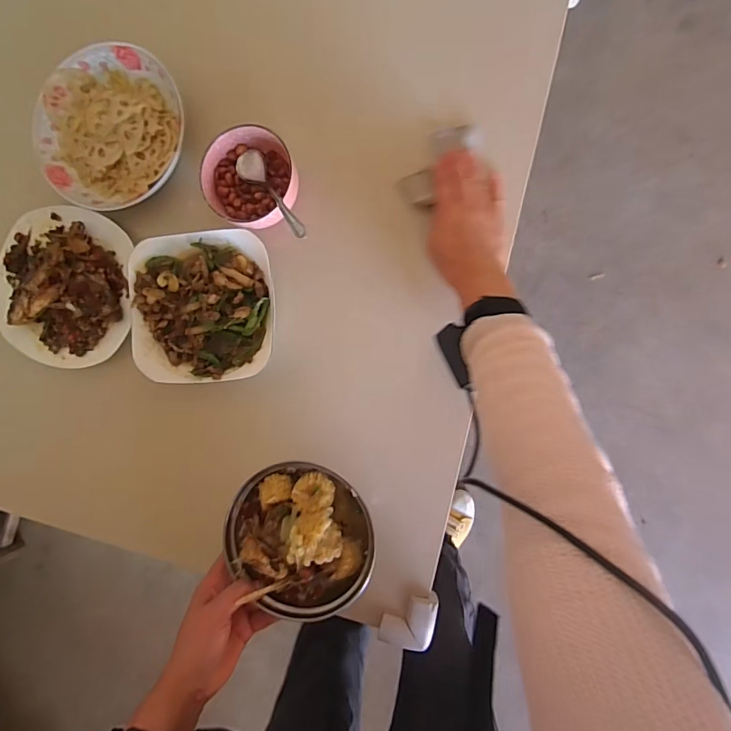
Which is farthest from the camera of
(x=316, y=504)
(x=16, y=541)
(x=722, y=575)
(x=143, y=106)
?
(x=16, y=541)

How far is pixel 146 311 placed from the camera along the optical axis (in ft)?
1.795

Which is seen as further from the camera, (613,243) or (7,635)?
(7,635)

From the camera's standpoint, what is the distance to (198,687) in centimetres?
38.3

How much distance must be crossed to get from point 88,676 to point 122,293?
65.44 inches

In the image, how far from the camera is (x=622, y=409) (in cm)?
110.7

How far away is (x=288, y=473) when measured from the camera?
43.5 centimetres

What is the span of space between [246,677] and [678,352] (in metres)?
1.301

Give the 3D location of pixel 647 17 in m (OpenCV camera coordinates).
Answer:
(0.696, -0.861, 1.116)

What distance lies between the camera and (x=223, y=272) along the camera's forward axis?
0.526 metres

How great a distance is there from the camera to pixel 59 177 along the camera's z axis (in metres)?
0.555

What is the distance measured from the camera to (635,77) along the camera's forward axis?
3.701 ft

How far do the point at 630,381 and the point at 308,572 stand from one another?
99.8 centimetres

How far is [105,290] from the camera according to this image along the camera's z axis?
0.554 m

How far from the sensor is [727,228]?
1076 millimetres

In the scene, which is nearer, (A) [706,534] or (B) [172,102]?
(B) [172,102]

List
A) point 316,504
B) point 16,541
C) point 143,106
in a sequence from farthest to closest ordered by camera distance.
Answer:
1. point 16,541
2. point 143,106
3. point 316,504

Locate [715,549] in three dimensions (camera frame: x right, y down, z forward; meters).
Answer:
(0.851, 0.448, 1.104)

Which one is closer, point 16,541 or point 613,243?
point 613,243

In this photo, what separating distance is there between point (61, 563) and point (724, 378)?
1976mm

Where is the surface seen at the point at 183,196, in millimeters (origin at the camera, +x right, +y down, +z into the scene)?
(-247, -229, 609)

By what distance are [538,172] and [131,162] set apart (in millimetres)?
970

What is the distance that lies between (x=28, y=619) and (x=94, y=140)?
158.2cm
